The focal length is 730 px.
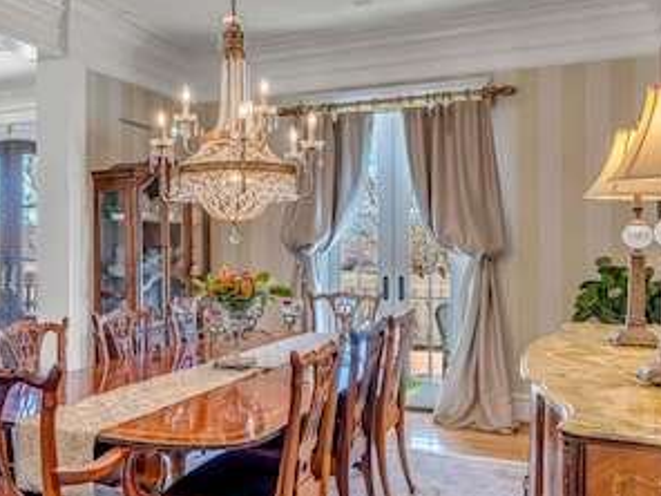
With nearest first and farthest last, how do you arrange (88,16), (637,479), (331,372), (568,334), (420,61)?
(637,479)
(331,372)
(568,334)
(88,16)
(420,61)

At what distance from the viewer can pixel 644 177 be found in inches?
74.2

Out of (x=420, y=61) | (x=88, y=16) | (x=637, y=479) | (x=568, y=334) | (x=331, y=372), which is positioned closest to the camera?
(x=637, y=479)

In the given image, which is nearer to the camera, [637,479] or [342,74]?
[637,479]

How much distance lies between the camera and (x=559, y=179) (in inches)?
207

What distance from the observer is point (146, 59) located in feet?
18.0

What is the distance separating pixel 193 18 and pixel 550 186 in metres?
2.77

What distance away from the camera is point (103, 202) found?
16.1 ft

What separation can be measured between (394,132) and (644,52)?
176 cm

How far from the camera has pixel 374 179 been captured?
5794 mm

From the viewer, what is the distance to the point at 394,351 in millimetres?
3484

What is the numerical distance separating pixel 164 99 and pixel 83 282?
5.94 feet

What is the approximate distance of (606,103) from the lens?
514cm

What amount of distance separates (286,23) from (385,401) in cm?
298

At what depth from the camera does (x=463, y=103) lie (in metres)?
5.36

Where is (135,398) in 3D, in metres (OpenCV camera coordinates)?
(-0.70, 0.54, 2.53)

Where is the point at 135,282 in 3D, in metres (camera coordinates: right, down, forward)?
(-1.37, 0.24, 4.96)

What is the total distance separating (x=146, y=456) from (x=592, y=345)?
156 cm

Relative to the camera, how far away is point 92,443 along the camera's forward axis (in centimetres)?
209

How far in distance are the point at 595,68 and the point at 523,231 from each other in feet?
3.90

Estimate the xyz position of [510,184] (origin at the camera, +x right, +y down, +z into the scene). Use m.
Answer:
(1.26, -0.46, 5.37)

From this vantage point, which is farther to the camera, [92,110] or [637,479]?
[92,110]
